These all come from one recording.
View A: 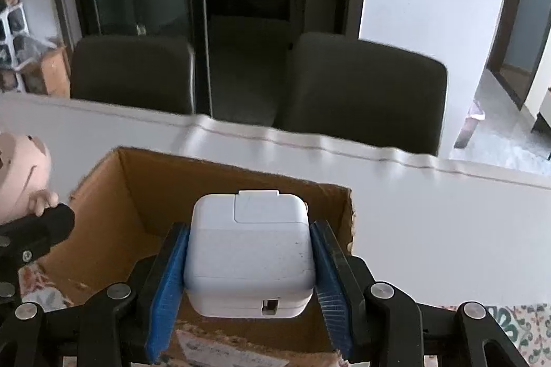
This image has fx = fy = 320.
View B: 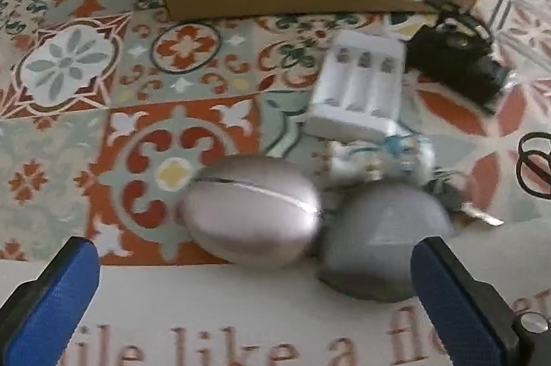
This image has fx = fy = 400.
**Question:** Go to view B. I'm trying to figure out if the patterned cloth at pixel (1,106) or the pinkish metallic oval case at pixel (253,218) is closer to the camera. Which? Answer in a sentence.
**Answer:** The nearer one is the pinkish metallic oval case.

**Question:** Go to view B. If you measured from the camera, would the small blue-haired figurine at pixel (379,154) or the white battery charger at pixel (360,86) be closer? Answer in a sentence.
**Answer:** The closer one is the small blue-haired figurine.

